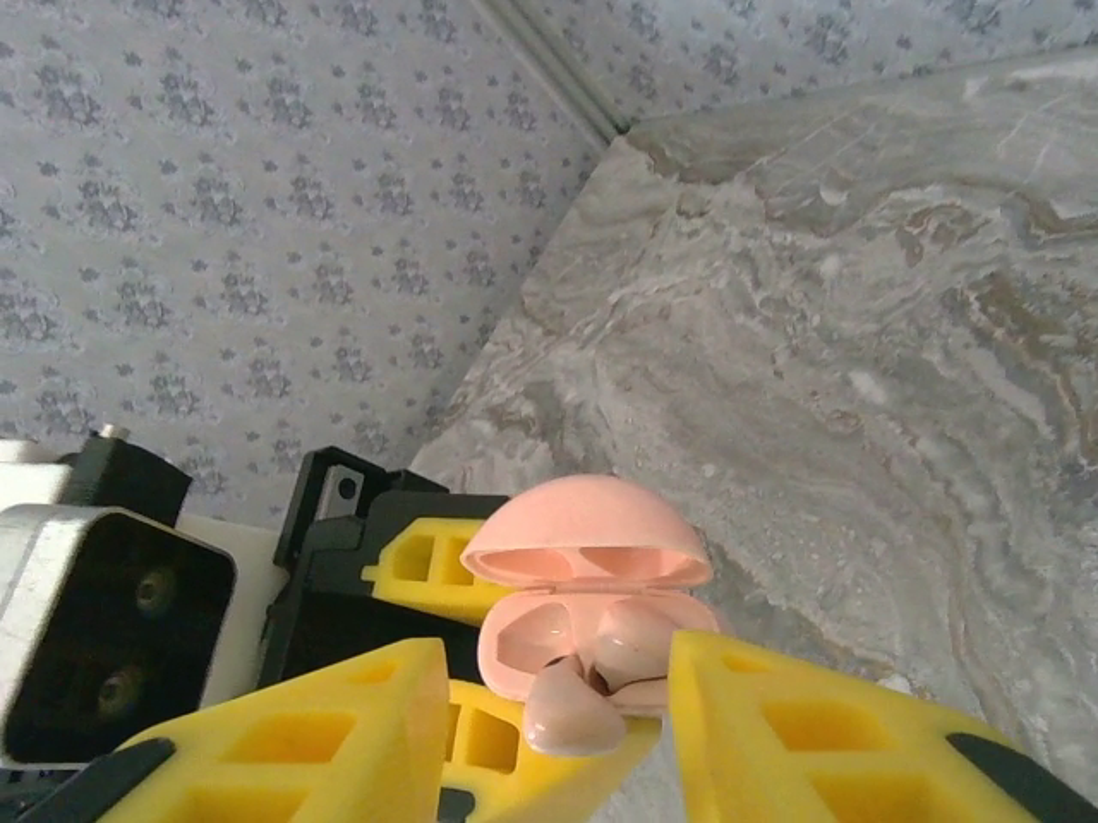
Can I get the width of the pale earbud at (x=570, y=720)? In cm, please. approx. 1.4 centimeters
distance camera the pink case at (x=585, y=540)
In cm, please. approx. 11.2 centimeters
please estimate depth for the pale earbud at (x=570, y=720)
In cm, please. approx. 10.7 centimeters
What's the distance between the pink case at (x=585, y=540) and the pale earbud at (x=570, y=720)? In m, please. approx. 0.029 meters
